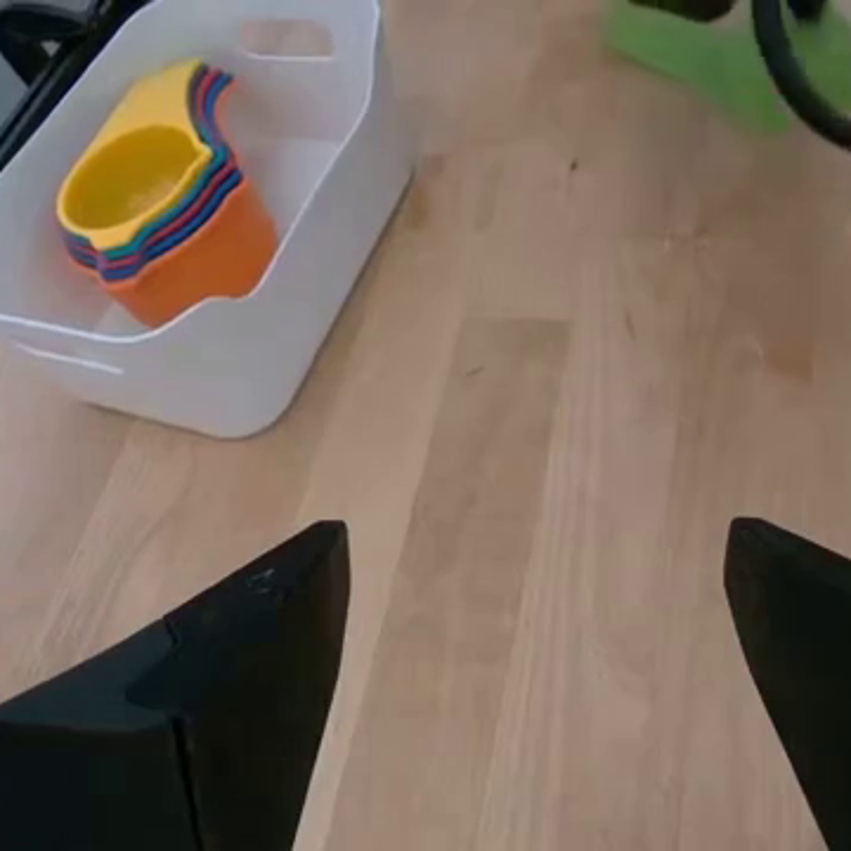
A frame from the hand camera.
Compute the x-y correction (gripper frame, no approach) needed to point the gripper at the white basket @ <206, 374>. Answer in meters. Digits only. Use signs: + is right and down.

[-0.110, 0.022]

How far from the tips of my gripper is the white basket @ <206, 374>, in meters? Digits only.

0.212

